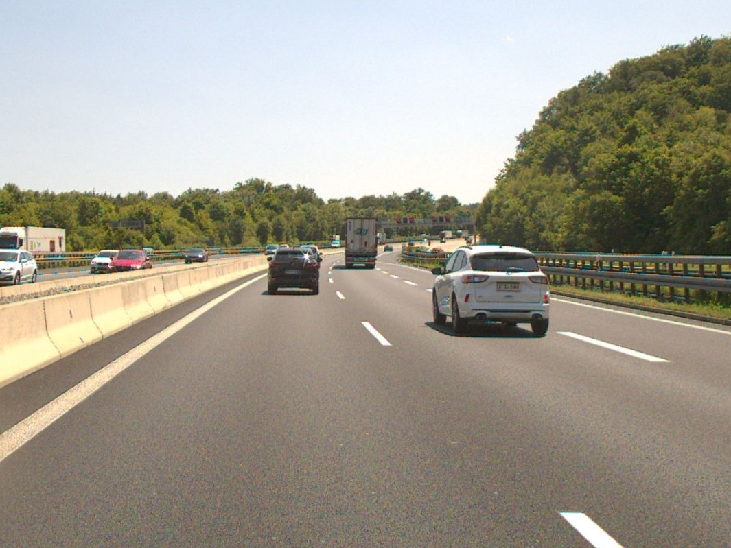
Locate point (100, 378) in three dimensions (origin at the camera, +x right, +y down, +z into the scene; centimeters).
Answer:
(-315, 119, 1306)

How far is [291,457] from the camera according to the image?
8221 millimetres

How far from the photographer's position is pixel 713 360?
1674cm

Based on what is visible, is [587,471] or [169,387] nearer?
[587,471]

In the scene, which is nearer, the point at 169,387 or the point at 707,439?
the point at 707,439

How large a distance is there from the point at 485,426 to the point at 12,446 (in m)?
4.08

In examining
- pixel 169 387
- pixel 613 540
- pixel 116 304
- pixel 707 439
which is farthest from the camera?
pixel 116 304

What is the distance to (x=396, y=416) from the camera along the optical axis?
34.3 ft

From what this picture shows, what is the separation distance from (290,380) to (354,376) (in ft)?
2.89

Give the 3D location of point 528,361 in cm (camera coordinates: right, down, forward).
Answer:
(233, 119, 1613)

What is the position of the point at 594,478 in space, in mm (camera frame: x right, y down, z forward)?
(1571, 1339, 7751)

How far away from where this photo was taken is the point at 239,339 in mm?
18920

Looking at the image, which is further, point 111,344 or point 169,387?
point 111,344

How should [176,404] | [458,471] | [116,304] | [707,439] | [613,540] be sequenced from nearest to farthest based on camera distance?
1. [613,540]
2. [458,471]
3. [707,439]
4. [176,404]
5. [116,304]

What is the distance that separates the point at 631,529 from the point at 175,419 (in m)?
4.90

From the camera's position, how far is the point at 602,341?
1988 centimetres

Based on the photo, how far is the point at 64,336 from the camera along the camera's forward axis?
51.8ft

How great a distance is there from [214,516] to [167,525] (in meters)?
0.31

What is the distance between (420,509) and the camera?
22.1 ft

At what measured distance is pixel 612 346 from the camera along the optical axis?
19049 millimetres

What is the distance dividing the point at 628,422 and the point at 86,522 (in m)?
5.89

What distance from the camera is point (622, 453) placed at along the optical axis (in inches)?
349

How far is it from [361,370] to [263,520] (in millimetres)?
8335
